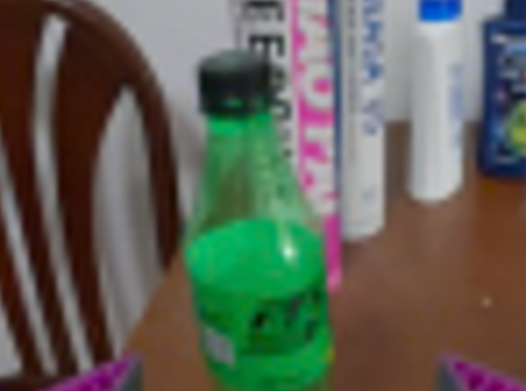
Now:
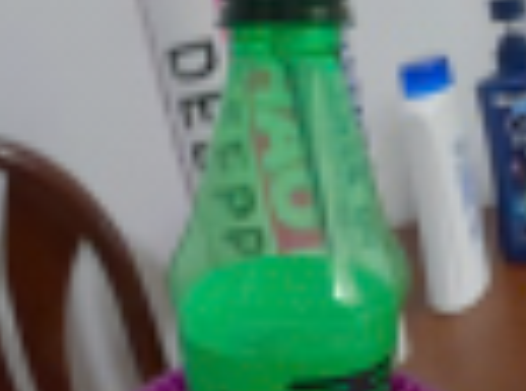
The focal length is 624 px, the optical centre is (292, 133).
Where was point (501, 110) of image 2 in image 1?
[497, 46]
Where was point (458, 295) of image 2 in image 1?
[433, 188]
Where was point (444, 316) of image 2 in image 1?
[417, 203]
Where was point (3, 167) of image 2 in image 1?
[65, 16]
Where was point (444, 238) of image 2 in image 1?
[429, 140]
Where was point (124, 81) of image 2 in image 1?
out of view
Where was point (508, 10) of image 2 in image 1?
out of view
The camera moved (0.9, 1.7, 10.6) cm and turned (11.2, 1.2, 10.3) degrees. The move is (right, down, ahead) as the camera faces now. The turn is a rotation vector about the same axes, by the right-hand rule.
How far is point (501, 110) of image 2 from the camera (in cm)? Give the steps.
Same point in image 1: (497, 46)
Lens distortion: too large to triangulate
Depth by eye ≈ 51.0 cm
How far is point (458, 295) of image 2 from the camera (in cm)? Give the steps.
Same point in image 1: (433, 188)
Lens distortion: too large to triangulate
Depth by eye ≈ 49.7 cm
